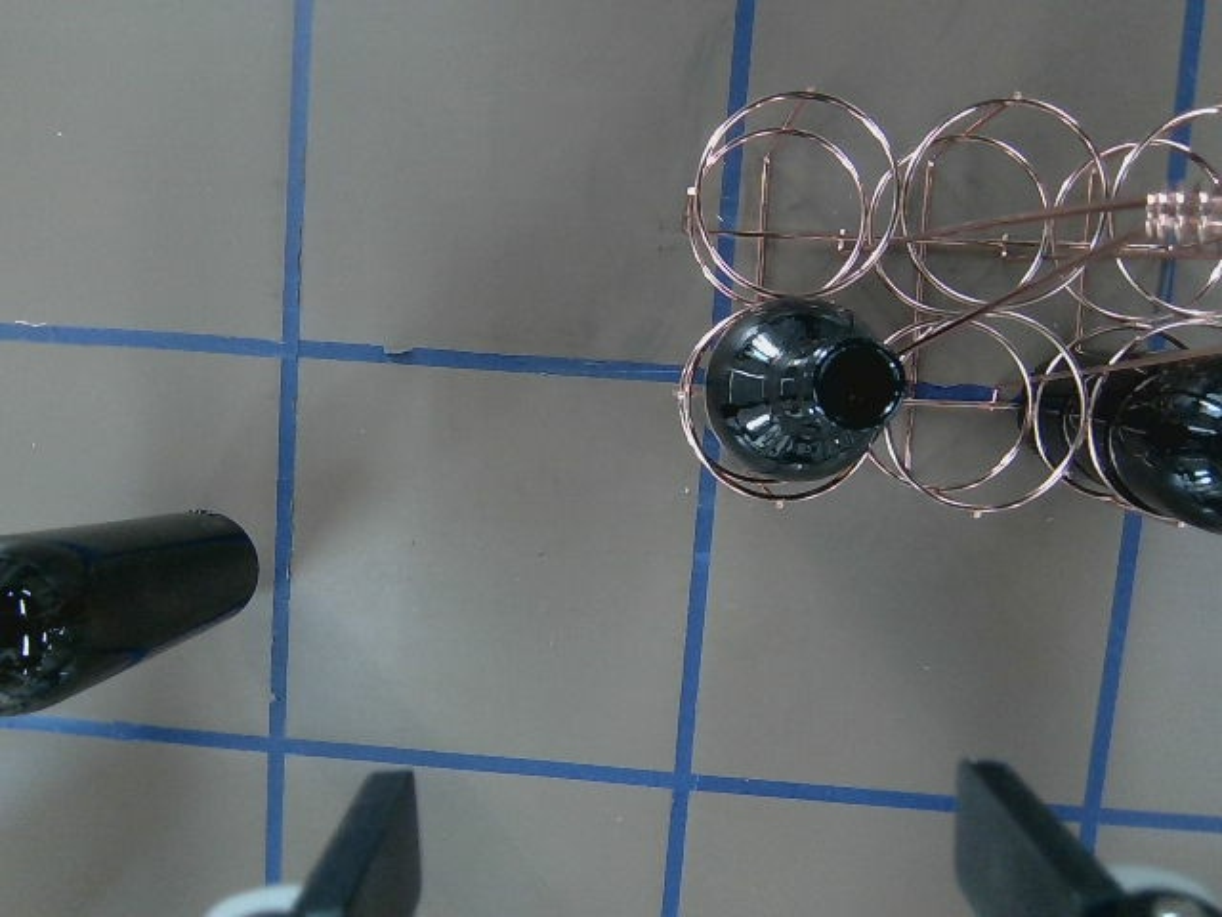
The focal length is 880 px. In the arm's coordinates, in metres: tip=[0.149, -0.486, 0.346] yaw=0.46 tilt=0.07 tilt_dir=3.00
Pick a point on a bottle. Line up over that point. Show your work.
Bottle: pixel (96, 597)
Spot straight below the gripper: (674, 528)
Error right in the image ≈ -0.240 m
Error up in the image ≈ -0.006 m
Image right, in the arm's axes = (cos(yaw), sin(yaw)) = (cos(0.46), sin(0.46)) = (0.896, 0.444)
Image up, in the arm's axes = (-sin(yaw), cos(yaw)) = (-0.444, 0.896)
Move = error right × image right + error up × image up = -0.240 × (0.896, 0.444) + (-0.006) × (-0.444, 0.896) = (-0.212, -0.112) m
New position = tip + move = (0.149, -0.486) + (-0.212, -0.112) = (-0.063, -0.598) m
Length of the move = √((-0.212)² + (-0.112)²) = 0.240 m
Lined up before moving (within 0.02 m)? 0.240 ≥ 0.02, so no
